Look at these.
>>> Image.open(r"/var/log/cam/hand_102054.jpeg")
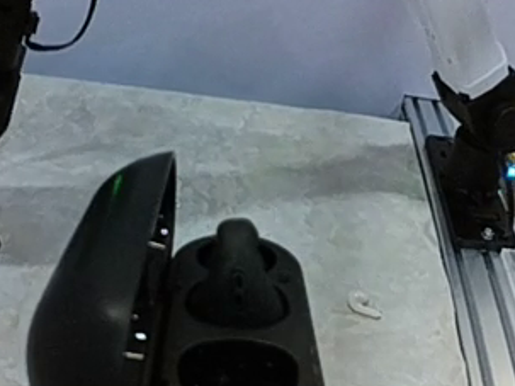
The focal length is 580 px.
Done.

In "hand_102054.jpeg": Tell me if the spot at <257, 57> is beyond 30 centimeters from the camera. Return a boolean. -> True
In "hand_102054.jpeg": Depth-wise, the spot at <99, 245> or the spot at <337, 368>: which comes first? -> The spot at <99, 245>
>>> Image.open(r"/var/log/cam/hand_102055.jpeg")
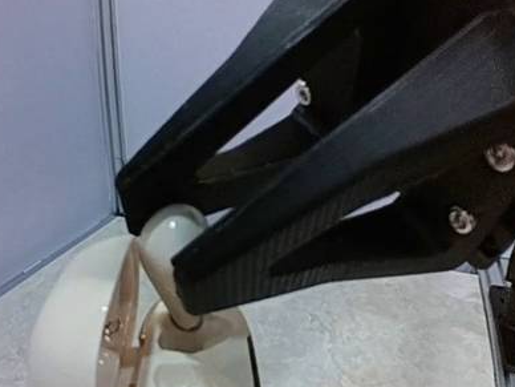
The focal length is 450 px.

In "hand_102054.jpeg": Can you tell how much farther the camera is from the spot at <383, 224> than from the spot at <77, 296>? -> 48 centimeters
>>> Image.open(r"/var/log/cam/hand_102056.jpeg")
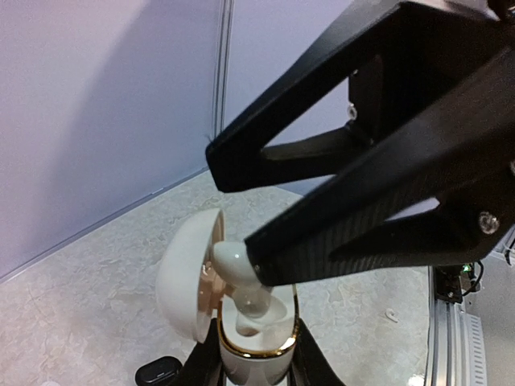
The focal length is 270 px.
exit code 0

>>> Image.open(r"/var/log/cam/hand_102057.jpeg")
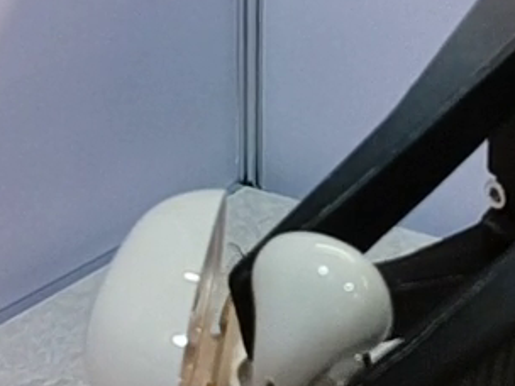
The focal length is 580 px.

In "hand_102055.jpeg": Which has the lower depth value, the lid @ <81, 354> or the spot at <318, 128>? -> The lid @ <81, 354>
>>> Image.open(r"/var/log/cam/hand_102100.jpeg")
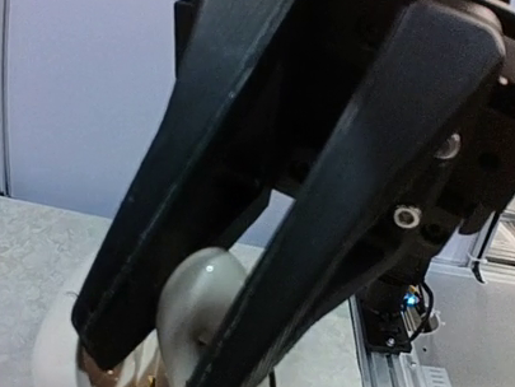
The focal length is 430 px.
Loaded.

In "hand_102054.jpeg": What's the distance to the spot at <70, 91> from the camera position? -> 71 centimeters
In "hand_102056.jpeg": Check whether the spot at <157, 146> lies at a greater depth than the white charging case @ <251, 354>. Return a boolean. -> True
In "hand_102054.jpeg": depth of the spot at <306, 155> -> 64 centimeters
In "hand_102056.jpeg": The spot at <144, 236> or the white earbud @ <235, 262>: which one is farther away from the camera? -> The spot at <144, 236>
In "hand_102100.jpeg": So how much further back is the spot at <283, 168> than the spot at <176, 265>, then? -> 5 centimeters
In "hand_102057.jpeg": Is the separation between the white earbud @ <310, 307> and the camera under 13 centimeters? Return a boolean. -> True
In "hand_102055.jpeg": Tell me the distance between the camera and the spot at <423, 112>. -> 7 centimeters
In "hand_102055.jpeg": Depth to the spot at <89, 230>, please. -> 85 centimeters
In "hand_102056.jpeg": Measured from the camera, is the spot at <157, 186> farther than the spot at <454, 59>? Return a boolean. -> True
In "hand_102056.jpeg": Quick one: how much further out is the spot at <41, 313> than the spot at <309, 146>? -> 23 centimeters
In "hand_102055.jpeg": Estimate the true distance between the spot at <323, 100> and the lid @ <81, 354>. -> 9 centimeters
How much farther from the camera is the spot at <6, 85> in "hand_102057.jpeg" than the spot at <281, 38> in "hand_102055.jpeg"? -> 50 centimeters
